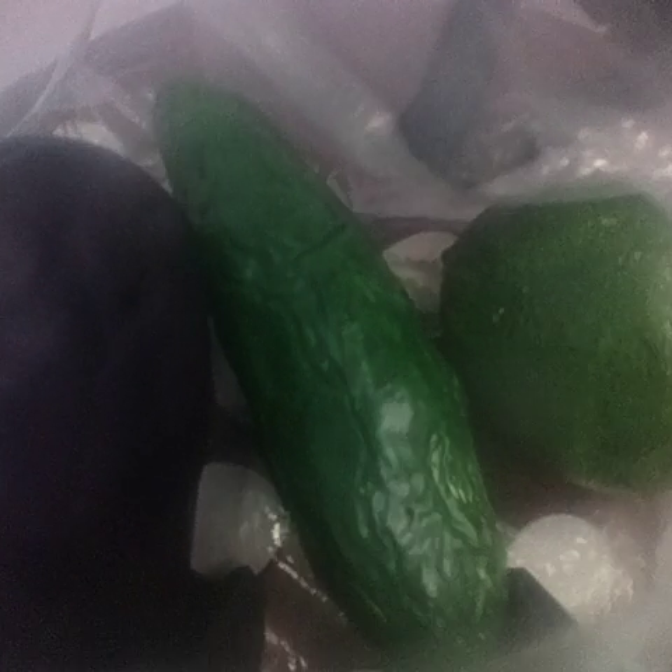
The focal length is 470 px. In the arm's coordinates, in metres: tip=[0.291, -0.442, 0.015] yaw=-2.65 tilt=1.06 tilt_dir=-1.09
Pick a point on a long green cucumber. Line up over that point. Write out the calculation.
Long green cucumber: at (336, 378)
Going straight down, the gripper lands at: (381, 594)
Error right in the image ≈ -0.008 m
Error up in the image ≈ 0.027 m
Image right, in the arm's axes = (cos(yaw), sin(yaw)) = (cos(-2.65), sin(-2.65)) = (-0.882, -0.472)
Image up, in the arm's axes = (-sin(yaw), cos(yaw)) = (0.472, -0.882)
Move = error right × image right + error up × image up = -0.008 × (-0.882, -0.472) + 0.027 × (0.472, -0.882) = (0.020, -0.020) m
Target = tip + move = (0.291, -0.442) + (0.020, -0.020) = (0.311, -0.462) m
Length of the move = √(0.020² + (-0.020)²) = 0.028 m
Lined up before moving (within 0.02 m)? 0.028 ≥ 0.02, so no
